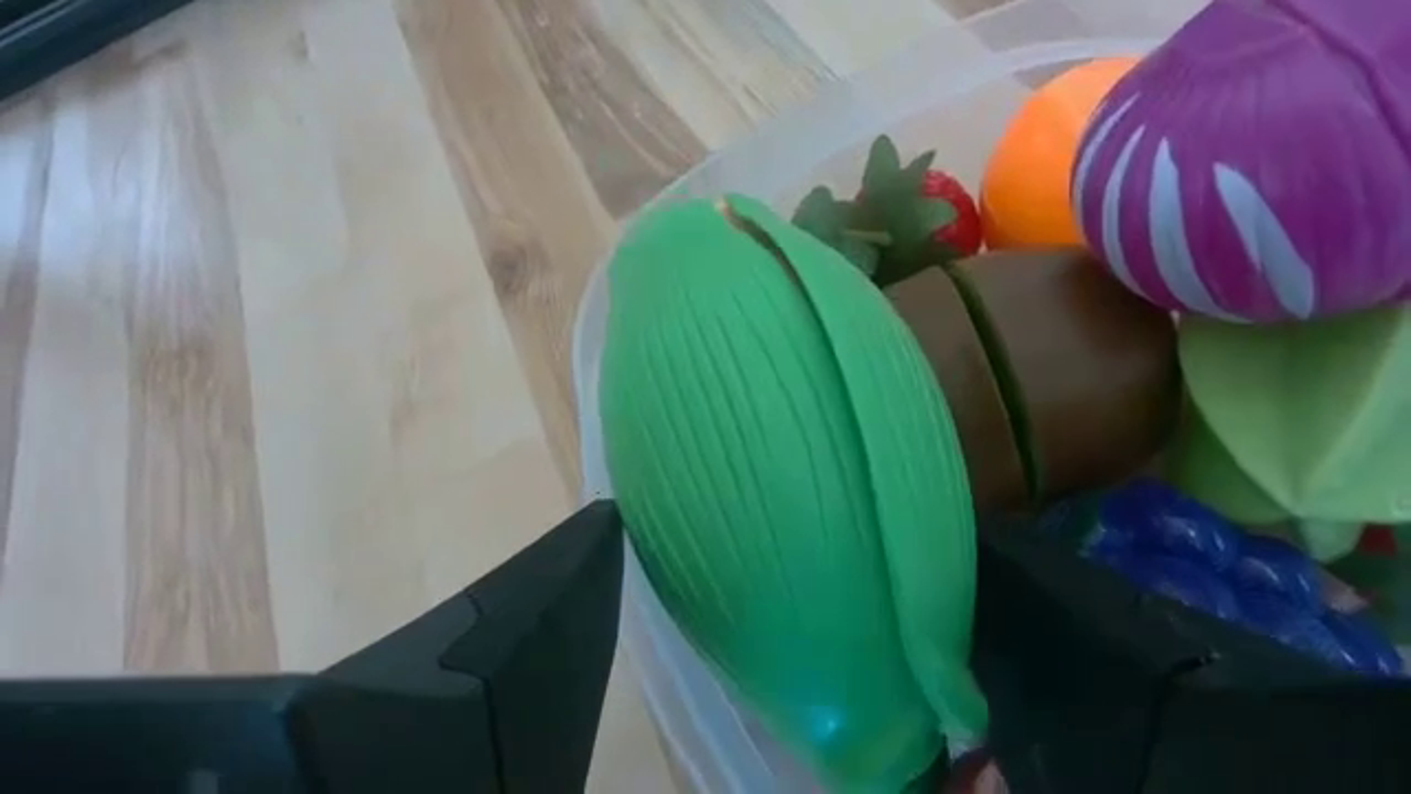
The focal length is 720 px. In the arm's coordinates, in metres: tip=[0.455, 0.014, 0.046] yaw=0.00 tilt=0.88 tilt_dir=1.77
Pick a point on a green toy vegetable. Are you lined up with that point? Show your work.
Green toy vegetable: pixel (785, 464)
Spot straight below the gripper: (776, 523)
Gap right in the image ~ 0.005 m
Gap up in the image ~ -0.002 m
Image right, in the arm's axes = (cos(yaw), sin(yaw)) = (cos(0.00), sin(0.00)) = (1.000, 0.000)
Image up, in the arm's axes = (-sin(yaw), cos(yaw)) = (0.000, 1.000)
Move = gap right * image right + gap up * image up = 0.005 * (1.000, 0.000) + (-0.002) * (0.000, 1.000) = (0.005, -0.002) m
Goal = tip + move = (0.455, 0.014) + (0.005, -0.002) = (0.460, 0.012) m
Length of the move = sqrt(0.005**2 + (-0.002)**2) = 0.005 m
Lined up (within 0.02 m)? 0.005 < 0.02, so yes
